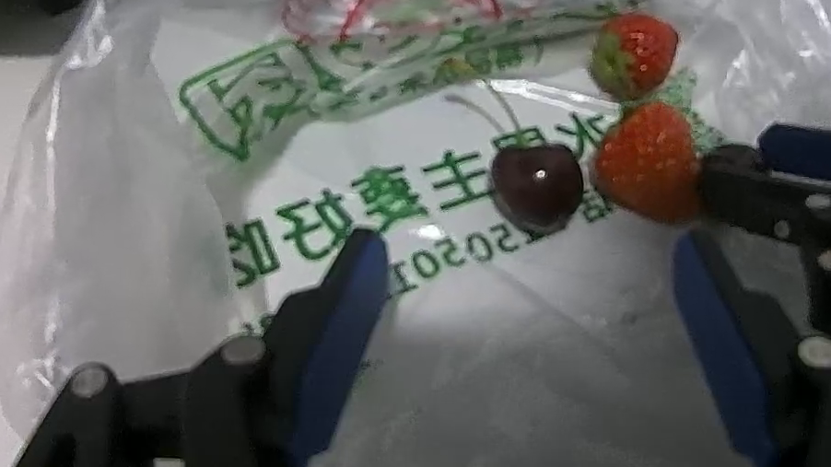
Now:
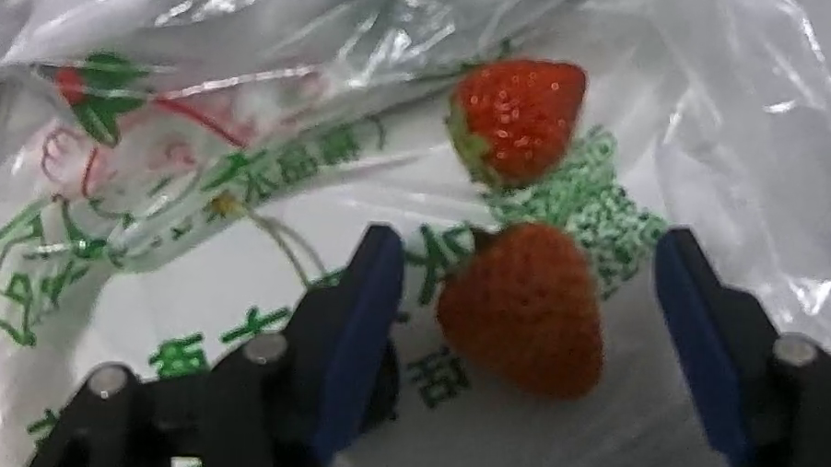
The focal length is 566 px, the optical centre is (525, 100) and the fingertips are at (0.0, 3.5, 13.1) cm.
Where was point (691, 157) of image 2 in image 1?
[741, 97]
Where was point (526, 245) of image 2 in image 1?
[656, 115]
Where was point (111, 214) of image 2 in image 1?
[348, 61]
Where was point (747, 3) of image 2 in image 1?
out of view
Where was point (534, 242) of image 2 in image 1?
[661, 114]
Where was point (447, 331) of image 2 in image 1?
[601, 173]
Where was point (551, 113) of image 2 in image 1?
[664, 49]
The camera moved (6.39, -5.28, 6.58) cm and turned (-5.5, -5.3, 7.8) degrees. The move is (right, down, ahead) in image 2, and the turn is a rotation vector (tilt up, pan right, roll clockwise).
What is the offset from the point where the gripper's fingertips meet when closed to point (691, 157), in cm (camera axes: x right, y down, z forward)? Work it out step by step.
Same point in image 1: (741, 97)
Lens distortion: small
With the camera's turn undone = (741, 97) rotated by (5.5, 5.3, -7.8) degrees = (799, 7)
Disparity in y = 7 − 157 = -150 px
Pixels from centre = 7 − 100 = -93 px
Depth = (focal length × move down − pixels from centre × move ahead) ÷ disparity = (566 × (-5.28) − (-93) × 6.58) ÷ (-150) = (-2988.48 − (-611.94)) ÷ (-150) = -2376.54 ÷ (-150) = 15.8 cm
Right of the camera ≈ 4.8 cm
Down from the camera ≈ 1.7 cm
From the fingertips = (right, down, depth) − fingertips = (4.8, 1.7, 15.8) − (0.0, 3.5, 13.1) = (4.8, -1.8, 2.7) cm
Between the fingers? no
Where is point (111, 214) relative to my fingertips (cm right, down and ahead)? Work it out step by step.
Same point in image 1: (348, 61)
Lens distortion: too large to triangulate
Depth by eye ≈ 11.7 cm
Right of the camera ≈ -10.9 cm
Down from the camera ≈ 3.0 cm
From the fingertips = (right, down, depth) − fingertips = (-10.9, 3.0, 11.7) − (0.0, 3.5, 13.1) = (-10.9, -0.5, -1.4) cm
Between the fingers? no
